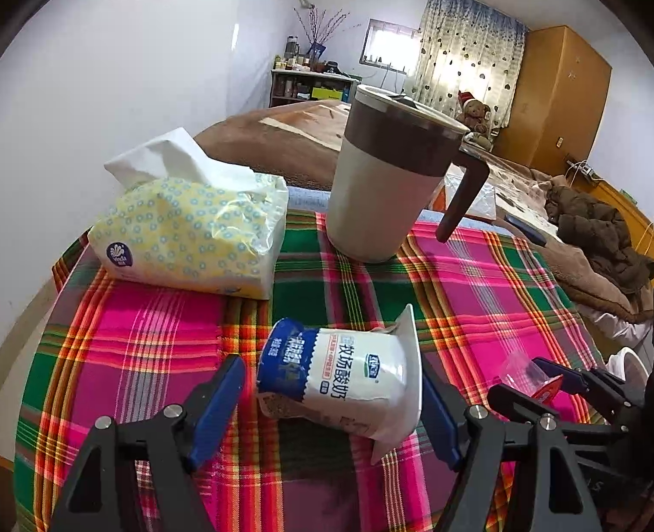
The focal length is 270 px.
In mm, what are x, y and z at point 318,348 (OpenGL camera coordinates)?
(-3, -31, -96)

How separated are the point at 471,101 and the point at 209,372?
2712 millimetres

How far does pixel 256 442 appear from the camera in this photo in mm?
103

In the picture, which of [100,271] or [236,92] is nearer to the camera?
[100,271]

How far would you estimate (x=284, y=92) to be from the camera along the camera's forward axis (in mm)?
1934

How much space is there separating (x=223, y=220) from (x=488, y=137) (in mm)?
2704

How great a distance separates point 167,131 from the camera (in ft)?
3.349

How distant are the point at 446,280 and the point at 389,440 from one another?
172 millimetres

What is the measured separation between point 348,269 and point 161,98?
4.284 ft

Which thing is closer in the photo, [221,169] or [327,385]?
[327,385]

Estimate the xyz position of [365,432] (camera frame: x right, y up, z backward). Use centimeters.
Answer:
(1.6, -6.6, -9.1)

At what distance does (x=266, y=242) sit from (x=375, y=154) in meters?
0.089

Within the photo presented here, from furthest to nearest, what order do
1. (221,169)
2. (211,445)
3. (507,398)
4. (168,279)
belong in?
(221,169), (168,279), (507,398), (211,445)

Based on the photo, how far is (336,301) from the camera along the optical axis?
183 mm

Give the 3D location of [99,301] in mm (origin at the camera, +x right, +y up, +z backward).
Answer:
(-166, -21, -139)

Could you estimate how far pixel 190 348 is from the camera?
0.133m

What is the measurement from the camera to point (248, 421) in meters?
0.110

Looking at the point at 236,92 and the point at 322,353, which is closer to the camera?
the point at 322,353

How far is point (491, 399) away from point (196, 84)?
1639 millimetres

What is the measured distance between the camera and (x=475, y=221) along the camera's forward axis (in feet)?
1.116

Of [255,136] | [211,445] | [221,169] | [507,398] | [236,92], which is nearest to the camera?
[211,445]

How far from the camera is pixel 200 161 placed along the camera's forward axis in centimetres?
16.1

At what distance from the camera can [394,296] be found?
0.198 meters
